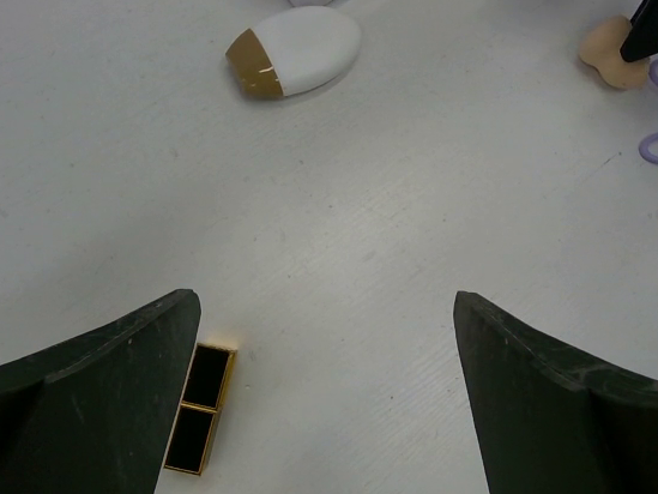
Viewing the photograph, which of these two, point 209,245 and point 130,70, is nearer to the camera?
point 209,245

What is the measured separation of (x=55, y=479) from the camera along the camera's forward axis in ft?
0.259

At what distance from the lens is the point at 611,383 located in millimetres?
75

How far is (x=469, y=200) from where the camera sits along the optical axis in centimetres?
34.1

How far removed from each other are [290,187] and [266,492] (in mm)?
200

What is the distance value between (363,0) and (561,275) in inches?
10.20

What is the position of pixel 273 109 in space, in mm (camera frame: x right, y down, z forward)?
(-40, -100, 345)

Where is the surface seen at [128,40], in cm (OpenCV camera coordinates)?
(-14.8, -15.3, 34.9)

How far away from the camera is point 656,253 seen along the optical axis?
341 mm

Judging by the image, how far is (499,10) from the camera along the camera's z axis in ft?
1.235

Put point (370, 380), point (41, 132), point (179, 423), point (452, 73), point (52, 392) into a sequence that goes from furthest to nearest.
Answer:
point (452, 73) → point (41, 132) → point (370, 380) → point (179, 423) → point (52, 392)

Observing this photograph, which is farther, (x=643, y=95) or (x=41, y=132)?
(x=643, y=95)

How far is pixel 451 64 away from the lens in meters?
0.363

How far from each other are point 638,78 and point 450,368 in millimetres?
260

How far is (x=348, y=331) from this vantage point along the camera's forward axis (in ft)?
1.036

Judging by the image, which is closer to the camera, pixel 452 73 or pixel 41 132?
pixel 41 132

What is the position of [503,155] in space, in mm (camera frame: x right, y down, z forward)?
(132, -69, 350)

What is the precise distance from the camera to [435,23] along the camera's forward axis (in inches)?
14.56

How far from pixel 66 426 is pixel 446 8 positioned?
15.42 inches

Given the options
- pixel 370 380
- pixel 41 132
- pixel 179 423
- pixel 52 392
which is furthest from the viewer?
pixel 41 132

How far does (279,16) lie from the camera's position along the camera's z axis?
13.32 inches

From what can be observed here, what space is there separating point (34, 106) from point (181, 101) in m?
0.102

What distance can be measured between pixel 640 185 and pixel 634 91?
0.079 meters
